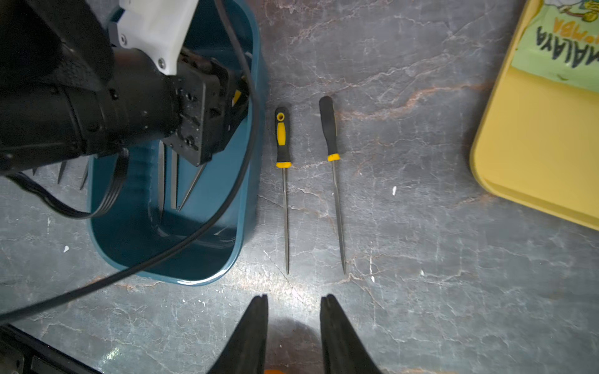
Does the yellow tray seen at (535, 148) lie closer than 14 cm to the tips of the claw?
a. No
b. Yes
a
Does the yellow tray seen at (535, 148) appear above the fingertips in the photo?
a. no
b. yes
b
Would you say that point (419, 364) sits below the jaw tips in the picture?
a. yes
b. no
a
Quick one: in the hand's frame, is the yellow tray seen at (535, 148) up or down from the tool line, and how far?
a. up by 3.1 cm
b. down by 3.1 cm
a
